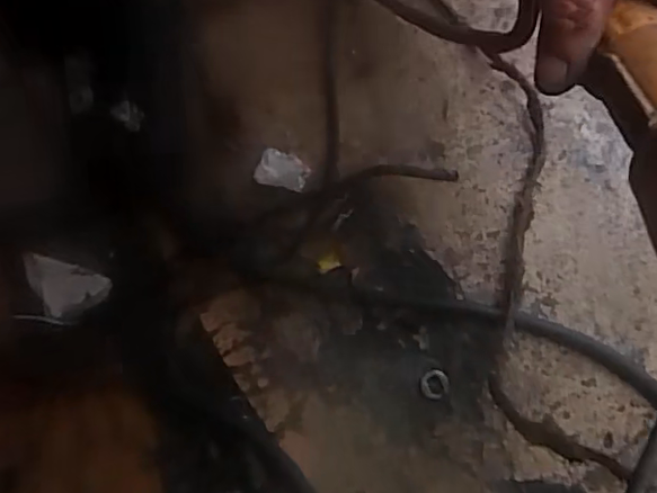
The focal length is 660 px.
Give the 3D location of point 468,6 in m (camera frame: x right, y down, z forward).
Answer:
(0.123, -0.211, 0.558)

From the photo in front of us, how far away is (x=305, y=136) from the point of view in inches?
22.01

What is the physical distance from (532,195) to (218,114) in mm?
270

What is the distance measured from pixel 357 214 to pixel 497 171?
0.399 feet

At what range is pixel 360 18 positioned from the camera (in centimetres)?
57.1

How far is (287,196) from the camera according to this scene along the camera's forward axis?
555mm

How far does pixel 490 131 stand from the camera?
542 mm

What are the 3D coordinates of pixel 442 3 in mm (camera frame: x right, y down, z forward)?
(99, -212, 556)

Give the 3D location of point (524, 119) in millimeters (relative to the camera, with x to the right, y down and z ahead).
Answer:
(165, -107, 538)

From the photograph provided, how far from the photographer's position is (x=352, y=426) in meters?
0.53

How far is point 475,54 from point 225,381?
1.124 feet

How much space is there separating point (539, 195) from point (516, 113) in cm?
7.3

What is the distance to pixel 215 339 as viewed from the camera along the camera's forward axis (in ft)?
1.80

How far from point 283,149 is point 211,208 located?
0.08 m

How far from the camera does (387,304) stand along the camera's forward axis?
1.766ft

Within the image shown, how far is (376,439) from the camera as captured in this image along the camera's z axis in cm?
52.6

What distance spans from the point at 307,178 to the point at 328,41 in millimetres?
126

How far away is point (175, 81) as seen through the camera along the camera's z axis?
54.5cm
